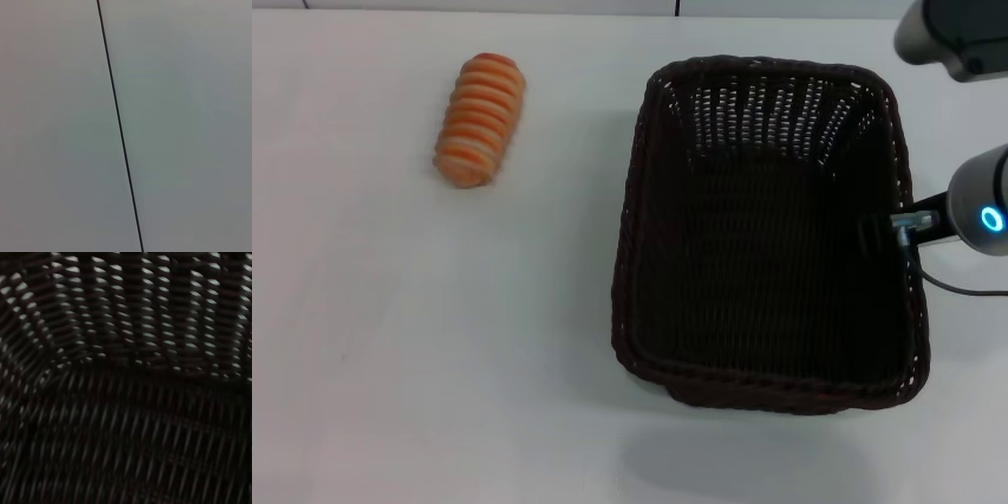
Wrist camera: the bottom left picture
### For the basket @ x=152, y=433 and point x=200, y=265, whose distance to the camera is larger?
the basket @ x=152, y=433

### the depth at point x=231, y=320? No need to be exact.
26 centimetres

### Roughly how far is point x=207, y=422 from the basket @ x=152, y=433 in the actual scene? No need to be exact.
3 centimetres

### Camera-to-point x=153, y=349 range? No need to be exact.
29 centimetres

